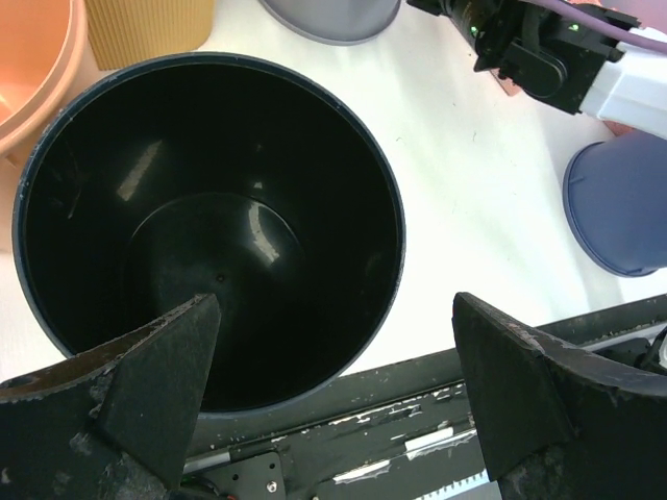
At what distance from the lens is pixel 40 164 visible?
0.703 feet

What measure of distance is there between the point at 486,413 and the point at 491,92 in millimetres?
659

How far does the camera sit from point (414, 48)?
637mm

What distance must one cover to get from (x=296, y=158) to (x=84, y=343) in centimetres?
21.4

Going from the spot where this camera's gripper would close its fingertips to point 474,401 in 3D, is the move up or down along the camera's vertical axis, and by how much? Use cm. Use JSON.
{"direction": "down", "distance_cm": 2.8}

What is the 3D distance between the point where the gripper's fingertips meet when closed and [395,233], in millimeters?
133

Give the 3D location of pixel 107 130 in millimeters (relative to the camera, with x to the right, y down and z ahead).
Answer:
(-151, -77, 262)

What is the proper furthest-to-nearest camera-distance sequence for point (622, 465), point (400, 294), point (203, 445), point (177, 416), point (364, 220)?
point (400, 294), point (203, 445), point (364, 220), point (177, 416), point (622, 465)

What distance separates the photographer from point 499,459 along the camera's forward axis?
0.106 meters

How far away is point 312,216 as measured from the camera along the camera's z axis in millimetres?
423

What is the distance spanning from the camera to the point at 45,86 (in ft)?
0.762

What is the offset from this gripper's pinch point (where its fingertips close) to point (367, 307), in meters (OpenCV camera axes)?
(0.022, 0.022, 0.141)

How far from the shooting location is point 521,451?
3.69 inches

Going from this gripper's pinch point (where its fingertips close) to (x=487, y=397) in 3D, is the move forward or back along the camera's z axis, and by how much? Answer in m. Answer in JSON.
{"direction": "back", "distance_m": 0.034}

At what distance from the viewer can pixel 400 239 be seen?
0.888 feet

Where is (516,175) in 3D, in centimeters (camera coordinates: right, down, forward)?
(28.3, -11.9, 65.0)

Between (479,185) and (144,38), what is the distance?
48.7cm

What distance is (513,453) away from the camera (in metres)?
0.098

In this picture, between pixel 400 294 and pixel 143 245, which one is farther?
pixel 400 294

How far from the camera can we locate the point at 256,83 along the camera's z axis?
10.81 inches

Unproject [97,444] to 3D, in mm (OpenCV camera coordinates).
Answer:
(-45, 36, 75)

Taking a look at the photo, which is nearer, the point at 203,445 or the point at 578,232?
the point at 203,445

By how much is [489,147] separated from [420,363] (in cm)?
35.5

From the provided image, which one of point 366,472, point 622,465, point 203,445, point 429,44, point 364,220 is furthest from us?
point 429,44

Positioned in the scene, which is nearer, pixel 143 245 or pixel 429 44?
pixel 143 245

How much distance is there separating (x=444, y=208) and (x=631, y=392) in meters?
0.548

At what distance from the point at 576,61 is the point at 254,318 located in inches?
15.64
